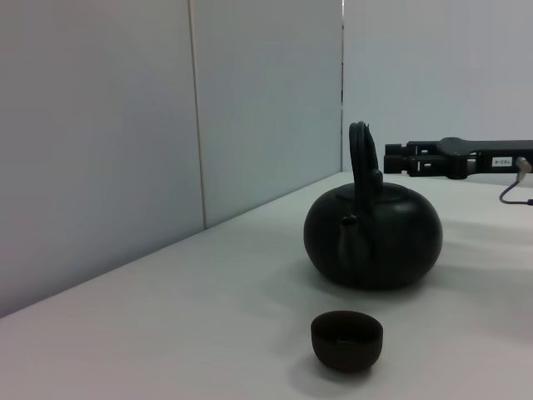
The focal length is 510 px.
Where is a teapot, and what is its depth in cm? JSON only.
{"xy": [373, 237], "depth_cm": 44.8}
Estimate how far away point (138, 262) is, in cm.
58.0
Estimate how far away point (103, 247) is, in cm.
55.9
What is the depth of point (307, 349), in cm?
39.2
